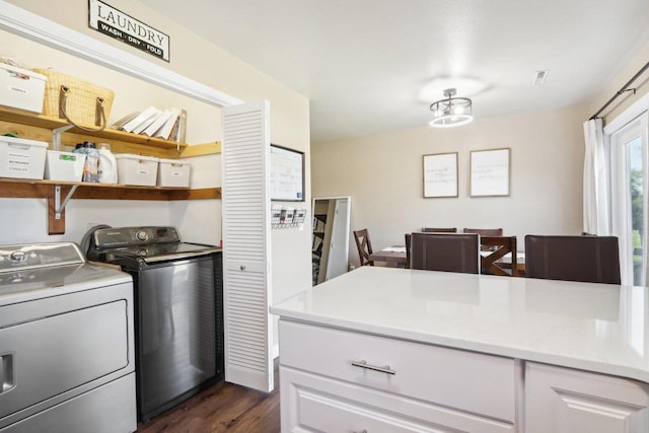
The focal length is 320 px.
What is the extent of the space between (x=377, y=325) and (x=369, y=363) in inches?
4.7

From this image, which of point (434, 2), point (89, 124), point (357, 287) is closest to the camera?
point (357, 287)

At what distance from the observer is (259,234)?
206 centimetres

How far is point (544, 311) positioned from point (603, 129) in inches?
121

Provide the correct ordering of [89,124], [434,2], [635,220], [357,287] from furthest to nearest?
[635,220] → [89,124] → [434,2] → [357,287]

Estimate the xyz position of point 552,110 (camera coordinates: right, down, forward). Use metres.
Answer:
(2.56, -1.20, 3.65)

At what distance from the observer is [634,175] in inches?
114

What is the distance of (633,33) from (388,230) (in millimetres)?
3082

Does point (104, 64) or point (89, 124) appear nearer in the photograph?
point (104, 64)

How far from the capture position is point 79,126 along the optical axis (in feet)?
6.19

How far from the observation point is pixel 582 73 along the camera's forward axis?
2.64m

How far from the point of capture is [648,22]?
1920mm

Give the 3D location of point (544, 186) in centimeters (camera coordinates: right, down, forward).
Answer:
(253, -35, 375)

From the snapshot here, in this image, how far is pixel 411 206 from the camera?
14.6 feet

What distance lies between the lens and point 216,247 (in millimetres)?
2357

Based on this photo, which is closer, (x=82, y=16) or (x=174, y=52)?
(x=82, y=16)

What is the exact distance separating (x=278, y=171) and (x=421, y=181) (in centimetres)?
234

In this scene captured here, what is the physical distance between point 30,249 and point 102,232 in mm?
402

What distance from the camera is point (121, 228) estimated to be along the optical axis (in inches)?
92.9

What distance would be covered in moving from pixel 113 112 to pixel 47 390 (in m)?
2.04

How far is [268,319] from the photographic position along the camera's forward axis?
2.04m

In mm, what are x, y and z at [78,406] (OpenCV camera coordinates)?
(-1160, 895, 1533)
